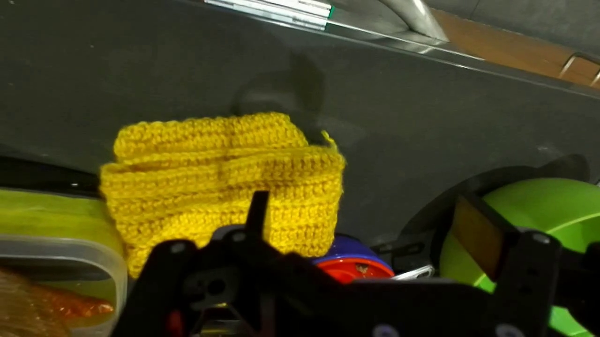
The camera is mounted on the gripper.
Q: What is the depth value of the spot at pixel (162, 50)? A rough figure will do. Don't use digits.
A: Twenty-two centimetres
Q: Not the pixel distance, the real one: how far is the spot at pixel (305, 221) from the spot at pixel (152, 132)? A rough figure will do. Don't use digits.
A: Thirteen centimetres
Q: What's the as-the-crow-flies distance from the spot at pixel (162, 50) to the spot at pixel (179, 96)? A rough figure will do. Don't use digits.
A: Three centimetres
Q: Is it more than 40 centimetres from the camera to the spot at pixel (221, 141)? Yes or no?
A: No
Q: What's the distance from my viewpoint to the spot at pixel (305, 221)? A rough figure will do. Don't use digits.
A: Twenty-seven centimetres
Q: is the spot at pixel (411, 63) further away than 20 centimetres from cam
Yes or no?
A: Yes
Q: What's the camera's distance to the spot at pixel (179, 96)? A rough figure will do. Don't use digits.
A: Twenty-four centimetres
Q: what's the real distance the spot at pixel (205, 110) to the spot at pixel (221, 141)
A rough figure will do. Don't use digits.
A: Three centimetres
